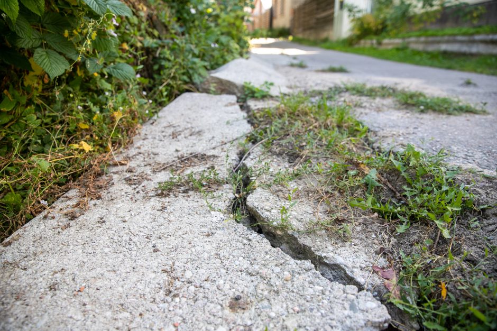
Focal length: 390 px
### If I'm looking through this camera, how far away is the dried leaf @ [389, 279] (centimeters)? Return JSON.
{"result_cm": 60.8}

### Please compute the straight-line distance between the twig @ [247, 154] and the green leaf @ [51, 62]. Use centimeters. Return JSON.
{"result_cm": 45.3}

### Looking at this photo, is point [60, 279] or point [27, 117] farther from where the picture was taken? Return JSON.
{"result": "point [27, 117]"}

